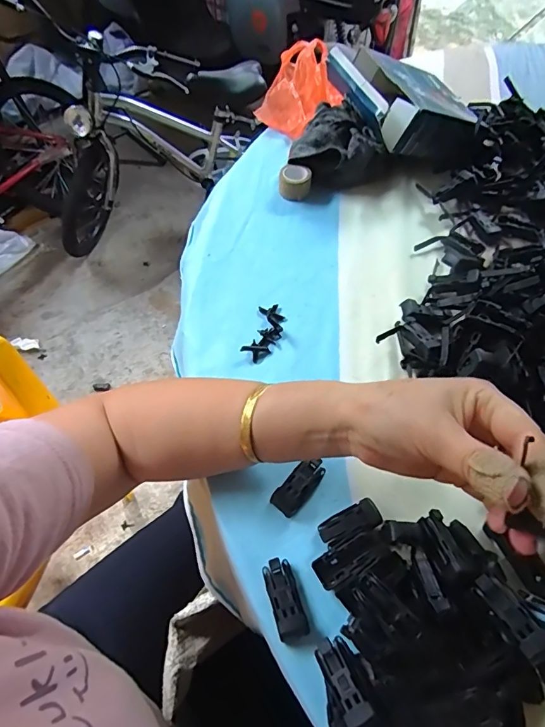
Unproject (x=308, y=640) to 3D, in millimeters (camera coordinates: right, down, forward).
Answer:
(23, 179, 283)

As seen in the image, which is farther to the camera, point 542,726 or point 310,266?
point 310,266

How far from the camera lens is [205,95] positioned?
133.0cm

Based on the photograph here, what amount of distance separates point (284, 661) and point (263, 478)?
0.119 m

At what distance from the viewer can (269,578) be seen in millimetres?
297

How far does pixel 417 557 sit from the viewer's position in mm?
281

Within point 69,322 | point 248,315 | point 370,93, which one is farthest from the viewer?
point 69,322

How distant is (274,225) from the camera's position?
1.656 feet

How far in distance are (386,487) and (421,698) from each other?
0.459 feet

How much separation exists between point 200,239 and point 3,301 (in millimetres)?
1410

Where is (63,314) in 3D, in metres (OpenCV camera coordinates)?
(-0.734, -0.172, 1.535)

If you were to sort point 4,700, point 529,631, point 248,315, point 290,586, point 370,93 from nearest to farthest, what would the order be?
point 4,700 < point 529,631 < point 290,586 < point 248,315 < point 370,93

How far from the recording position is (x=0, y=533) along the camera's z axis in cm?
22.1

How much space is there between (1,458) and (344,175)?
45.1 centimetres

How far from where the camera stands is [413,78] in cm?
53.2

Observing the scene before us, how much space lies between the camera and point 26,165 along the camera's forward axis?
5.182ft

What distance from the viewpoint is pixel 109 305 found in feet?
5.180

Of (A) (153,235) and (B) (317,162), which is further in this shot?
(A) (153,235)

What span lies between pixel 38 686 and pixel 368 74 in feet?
2.203

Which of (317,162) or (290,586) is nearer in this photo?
(290,586)

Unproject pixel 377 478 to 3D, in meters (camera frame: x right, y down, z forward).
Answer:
(0.084, 0.092, 0.349)

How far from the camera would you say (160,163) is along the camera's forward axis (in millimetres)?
2106

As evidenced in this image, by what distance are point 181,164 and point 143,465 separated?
59.45 inches
